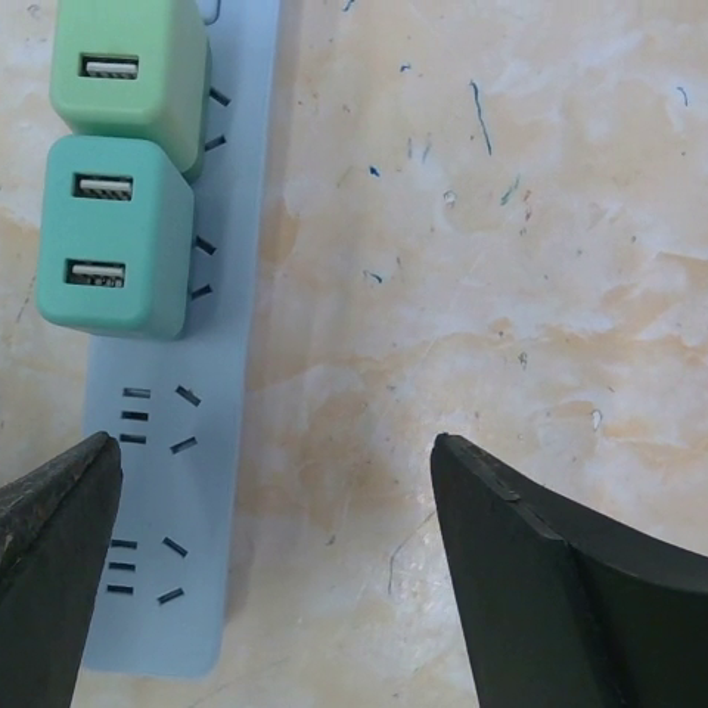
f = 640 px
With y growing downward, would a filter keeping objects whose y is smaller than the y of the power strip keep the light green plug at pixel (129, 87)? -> Yes.
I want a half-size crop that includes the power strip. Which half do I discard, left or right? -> Right.
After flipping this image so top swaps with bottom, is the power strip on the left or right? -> Left.
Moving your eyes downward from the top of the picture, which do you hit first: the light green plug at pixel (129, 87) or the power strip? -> The light green plug.
